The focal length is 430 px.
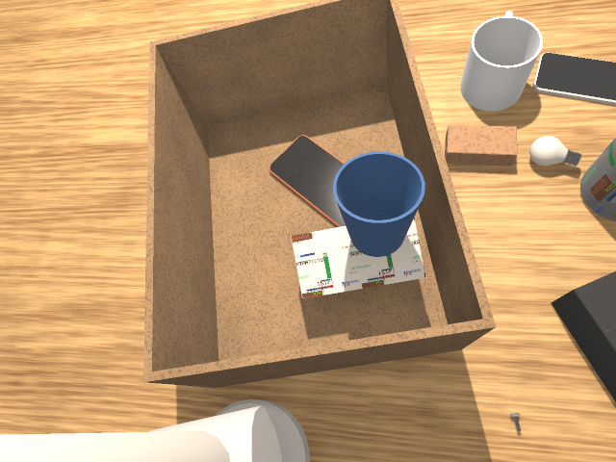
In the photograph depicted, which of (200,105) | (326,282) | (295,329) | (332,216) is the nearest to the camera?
(326,282)

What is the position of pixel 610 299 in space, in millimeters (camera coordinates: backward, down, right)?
(-428, 69, 304)

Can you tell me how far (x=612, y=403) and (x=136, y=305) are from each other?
580 mm

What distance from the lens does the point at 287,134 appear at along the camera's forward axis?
2.111ft

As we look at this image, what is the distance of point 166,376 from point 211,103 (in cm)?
40.9

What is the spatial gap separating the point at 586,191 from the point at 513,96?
0.159 m

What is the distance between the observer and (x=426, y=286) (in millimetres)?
526

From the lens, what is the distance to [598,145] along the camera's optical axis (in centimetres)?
55.9

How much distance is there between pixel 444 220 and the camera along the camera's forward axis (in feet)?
1.376

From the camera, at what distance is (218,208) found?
2.021 ft

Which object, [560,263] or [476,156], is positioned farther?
[476,156]

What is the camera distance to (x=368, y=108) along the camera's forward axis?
0.636m

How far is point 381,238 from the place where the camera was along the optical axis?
405 mm

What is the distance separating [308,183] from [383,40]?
212mm

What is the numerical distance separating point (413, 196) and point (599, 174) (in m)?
0.244

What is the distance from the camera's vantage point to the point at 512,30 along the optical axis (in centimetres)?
56.7

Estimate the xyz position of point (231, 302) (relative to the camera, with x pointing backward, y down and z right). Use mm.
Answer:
(-560, 94, -101)

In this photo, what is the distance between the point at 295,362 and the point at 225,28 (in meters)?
0.394

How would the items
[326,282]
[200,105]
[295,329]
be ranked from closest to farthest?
1. [326,282]
2. [295,329]
3. [200,105]

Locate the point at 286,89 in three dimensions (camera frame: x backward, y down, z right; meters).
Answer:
(-0.622, -0.207, -0.032)

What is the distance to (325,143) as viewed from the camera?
0.626 metres

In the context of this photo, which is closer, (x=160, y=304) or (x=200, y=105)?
(x=160, y=304)

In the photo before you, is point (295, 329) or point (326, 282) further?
point (295, 329)
